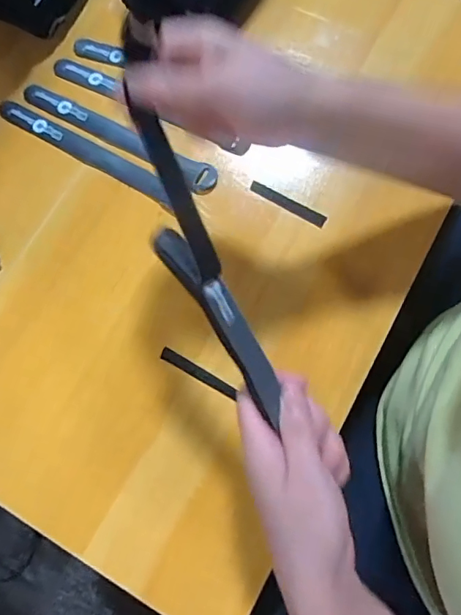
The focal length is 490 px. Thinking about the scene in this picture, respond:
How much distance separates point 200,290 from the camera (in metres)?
0.287

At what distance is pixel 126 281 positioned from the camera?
408mm

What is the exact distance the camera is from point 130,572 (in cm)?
36.4

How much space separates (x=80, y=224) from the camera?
0.429m

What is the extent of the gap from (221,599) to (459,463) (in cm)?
20.1

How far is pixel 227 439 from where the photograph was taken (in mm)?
388

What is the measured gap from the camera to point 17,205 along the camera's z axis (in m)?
0.440

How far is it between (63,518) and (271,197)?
302 millimetres

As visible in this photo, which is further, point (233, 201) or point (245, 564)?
point (233, 201)

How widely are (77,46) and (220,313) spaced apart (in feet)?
1.148

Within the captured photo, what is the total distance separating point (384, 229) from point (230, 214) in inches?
5.20

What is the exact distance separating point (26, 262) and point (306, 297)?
23.9 cm

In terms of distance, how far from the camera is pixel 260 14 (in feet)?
1.574

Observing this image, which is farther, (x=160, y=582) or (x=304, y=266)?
(x=304, y=266)

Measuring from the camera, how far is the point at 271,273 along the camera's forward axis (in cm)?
41.1

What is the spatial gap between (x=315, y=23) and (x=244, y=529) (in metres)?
0.460

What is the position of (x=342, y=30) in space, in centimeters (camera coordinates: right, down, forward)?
(11.1, -27.4, 47.2)

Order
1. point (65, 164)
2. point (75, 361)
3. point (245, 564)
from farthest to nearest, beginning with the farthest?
point (65, 164) → point (75, 361) → point (245, 564)

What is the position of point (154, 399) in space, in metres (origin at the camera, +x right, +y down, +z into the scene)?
(-0.060, 0.071, 0.392)

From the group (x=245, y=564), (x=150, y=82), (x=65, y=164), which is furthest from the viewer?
(x=65, y=164)

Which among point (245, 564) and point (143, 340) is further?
point (143, 340)

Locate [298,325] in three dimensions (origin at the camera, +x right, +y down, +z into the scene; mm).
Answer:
(56, 14, 405)

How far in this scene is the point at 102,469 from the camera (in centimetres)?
38.2
